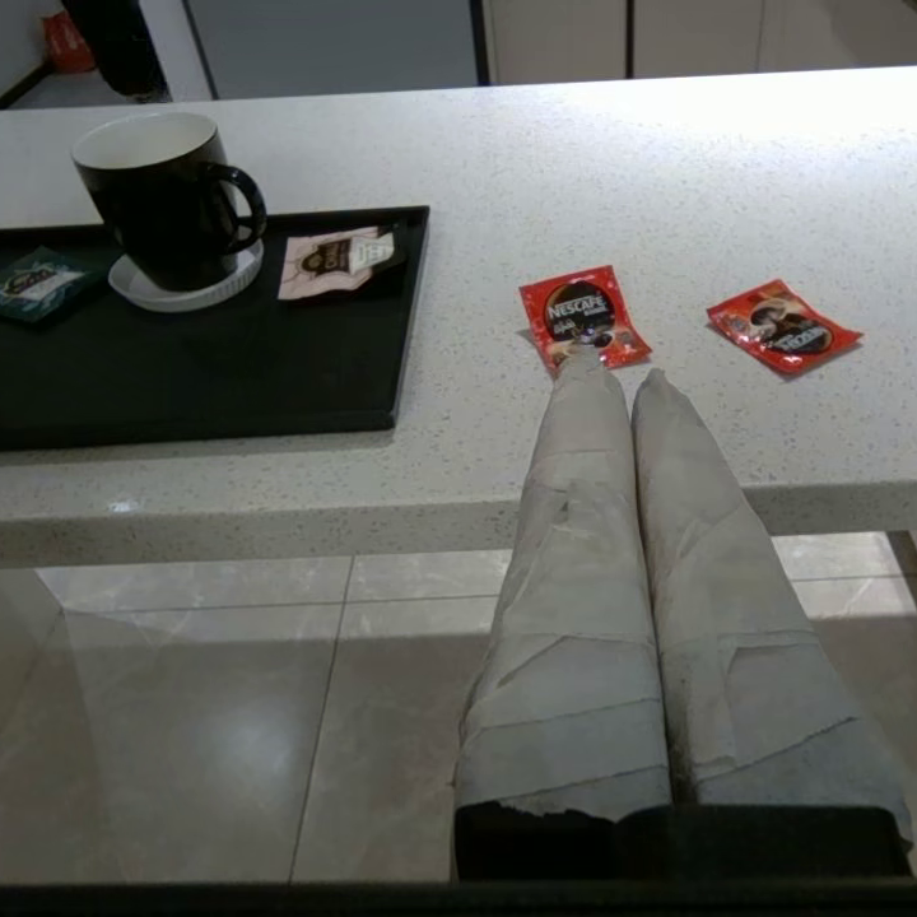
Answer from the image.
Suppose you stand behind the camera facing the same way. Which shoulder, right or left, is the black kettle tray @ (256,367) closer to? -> left
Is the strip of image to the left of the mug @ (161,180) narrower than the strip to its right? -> yes
